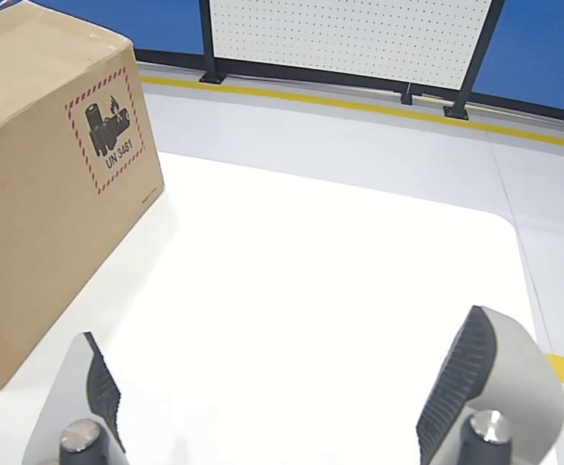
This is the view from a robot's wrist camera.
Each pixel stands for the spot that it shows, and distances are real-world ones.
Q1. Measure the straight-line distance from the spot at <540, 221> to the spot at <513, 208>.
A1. ~0.12 meters

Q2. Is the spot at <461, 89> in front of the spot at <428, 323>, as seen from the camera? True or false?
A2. False

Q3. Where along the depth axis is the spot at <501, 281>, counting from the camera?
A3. ~0.38 meters

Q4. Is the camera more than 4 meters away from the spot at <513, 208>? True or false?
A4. False

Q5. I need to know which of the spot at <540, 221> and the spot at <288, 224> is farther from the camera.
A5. The spot at <540, 221>

